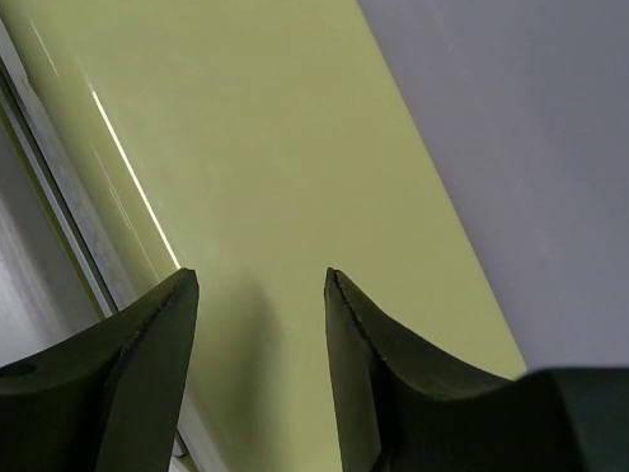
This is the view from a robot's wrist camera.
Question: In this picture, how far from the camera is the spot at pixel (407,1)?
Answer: Around 43.3 cm.

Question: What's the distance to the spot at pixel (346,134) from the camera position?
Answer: Around 21.0 cm.

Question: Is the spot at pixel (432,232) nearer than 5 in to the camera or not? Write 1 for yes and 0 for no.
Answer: 0

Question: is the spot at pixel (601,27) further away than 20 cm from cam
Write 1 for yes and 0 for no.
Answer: 1

